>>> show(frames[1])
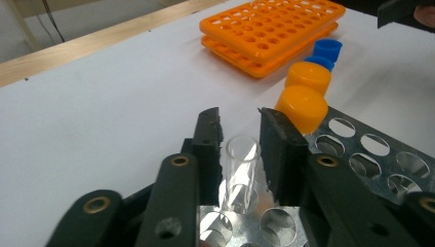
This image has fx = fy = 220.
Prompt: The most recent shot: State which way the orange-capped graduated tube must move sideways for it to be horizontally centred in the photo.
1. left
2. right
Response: 1

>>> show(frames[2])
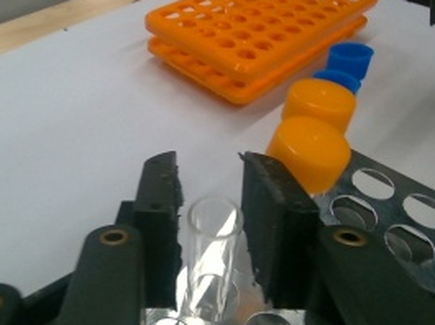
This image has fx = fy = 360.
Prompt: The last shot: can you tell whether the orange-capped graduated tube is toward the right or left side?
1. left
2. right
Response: 2

